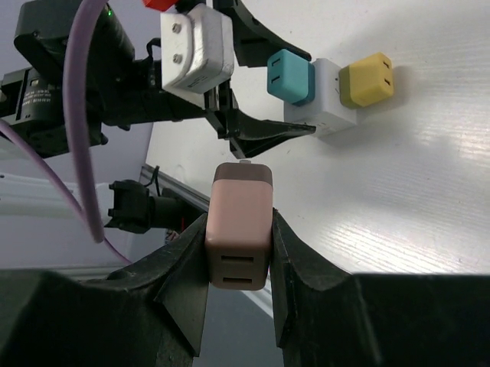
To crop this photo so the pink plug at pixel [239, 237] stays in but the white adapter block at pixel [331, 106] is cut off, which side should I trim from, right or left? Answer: right
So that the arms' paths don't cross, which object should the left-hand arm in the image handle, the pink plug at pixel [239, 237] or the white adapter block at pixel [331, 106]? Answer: the pink plug
